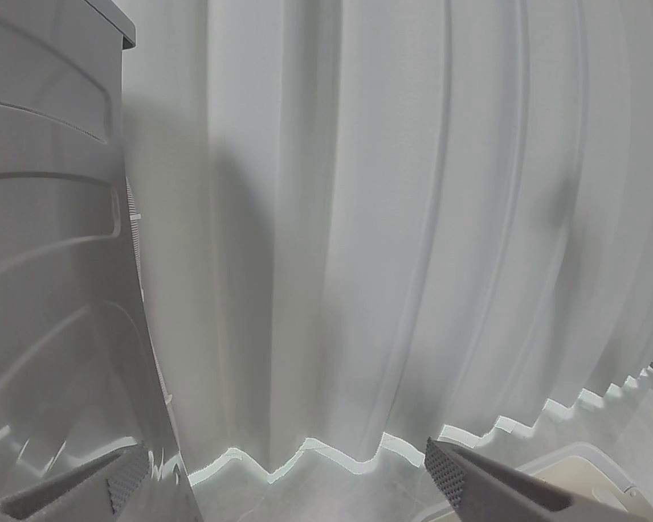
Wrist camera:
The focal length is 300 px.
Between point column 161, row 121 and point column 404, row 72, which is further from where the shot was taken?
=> My answer is point column 404, row 72.
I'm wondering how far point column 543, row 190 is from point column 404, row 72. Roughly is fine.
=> The distance is about 40 centimetres.
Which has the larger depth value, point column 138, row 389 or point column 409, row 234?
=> Point column 409, row 234, by depth.
